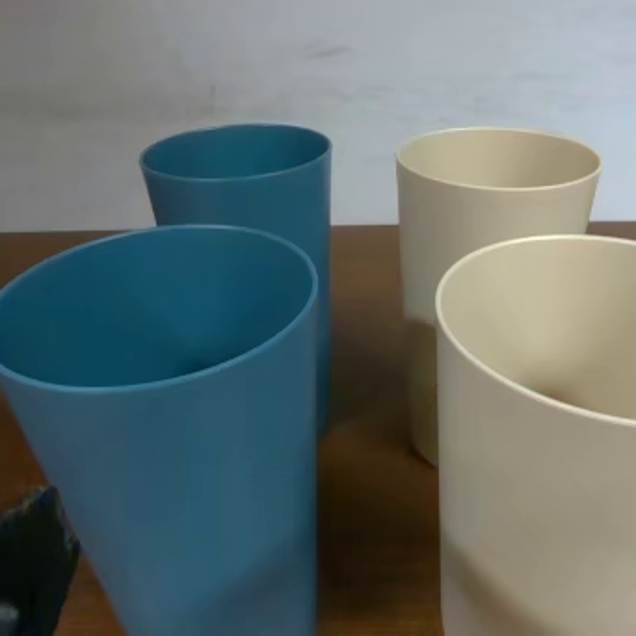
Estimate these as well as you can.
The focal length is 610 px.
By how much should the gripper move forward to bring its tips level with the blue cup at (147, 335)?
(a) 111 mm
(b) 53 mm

(a)

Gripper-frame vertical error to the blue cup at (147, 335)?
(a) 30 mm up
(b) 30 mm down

(b)

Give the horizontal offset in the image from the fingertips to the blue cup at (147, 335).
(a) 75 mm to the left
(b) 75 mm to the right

(a)

